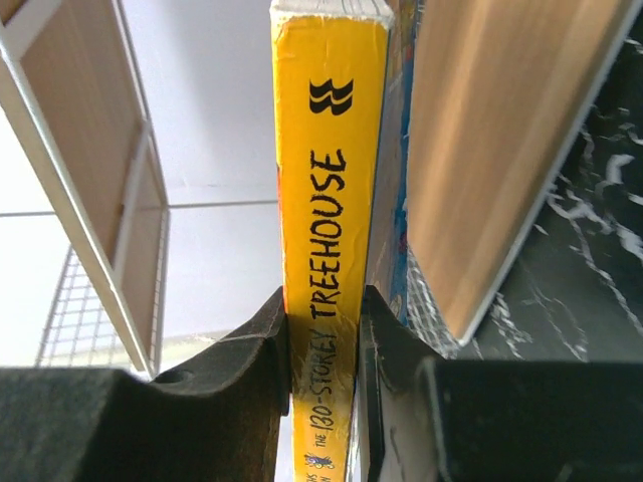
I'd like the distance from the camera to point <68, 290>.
Its depth is about 0.364 meters.
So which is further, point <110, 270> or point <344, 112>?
Point <110, 270> is more distant.
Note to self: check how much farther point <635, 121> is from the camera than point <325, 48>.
Approximately 0.103 meters.
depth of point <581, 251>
0.219 meters from the camera.
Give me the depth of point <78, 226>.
About 0.208 meters from the camera.
